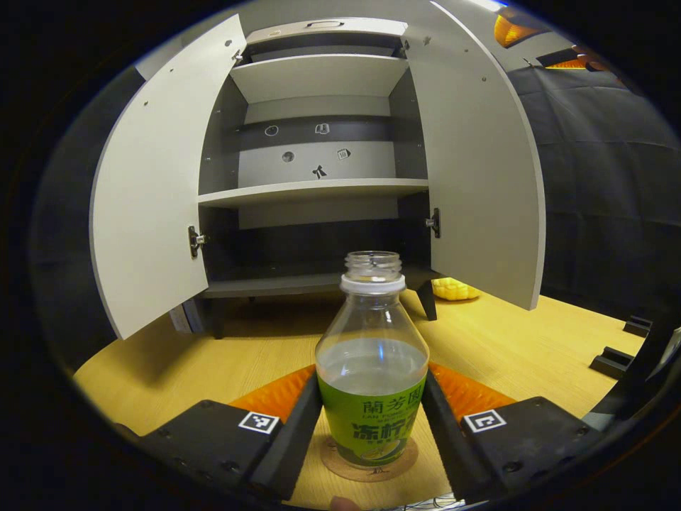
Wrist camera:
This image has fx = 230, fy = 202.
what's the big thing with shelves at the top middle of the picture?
it's a small cabinet with its doors open.
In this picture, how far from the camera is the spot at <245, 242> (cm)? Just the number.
63.7
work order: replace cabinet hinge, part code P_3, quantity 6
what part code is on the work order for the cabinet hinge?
the part code is P_3.
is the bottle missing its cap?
yes, it's open
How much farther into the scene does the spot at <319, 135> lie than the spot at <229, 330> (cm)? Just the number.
18.2
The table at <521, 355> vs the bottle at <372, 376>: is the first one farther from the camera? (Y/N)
Y
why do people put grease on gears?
grease cuts down friction and wear so the gears run smoothly.
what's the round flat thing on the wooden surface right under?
under the bottle
